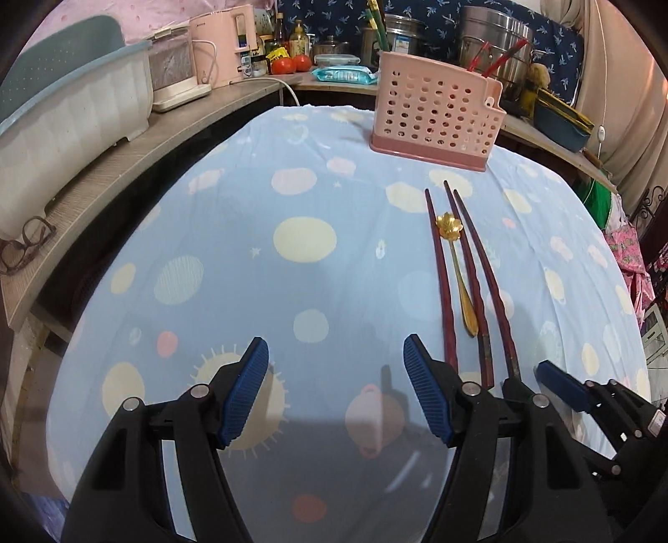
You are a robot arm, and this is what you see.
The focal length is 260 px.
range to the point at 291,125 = 365 mm
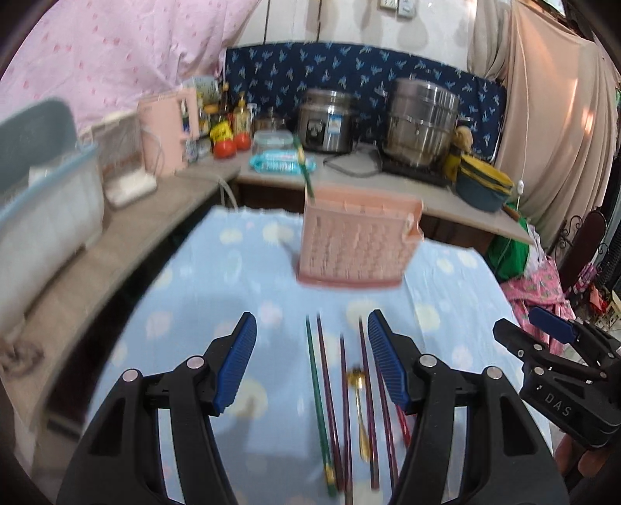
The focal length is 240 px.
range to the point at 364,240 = 327 mm
